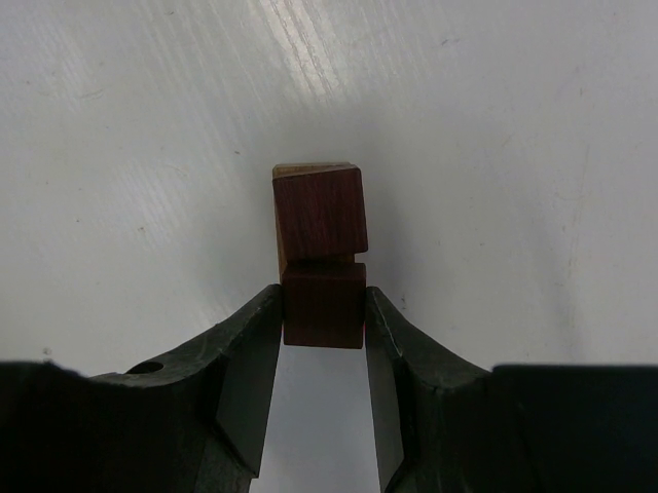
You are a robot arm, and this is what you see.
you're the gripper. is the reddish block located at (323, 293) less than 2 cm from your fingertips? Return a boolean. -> true
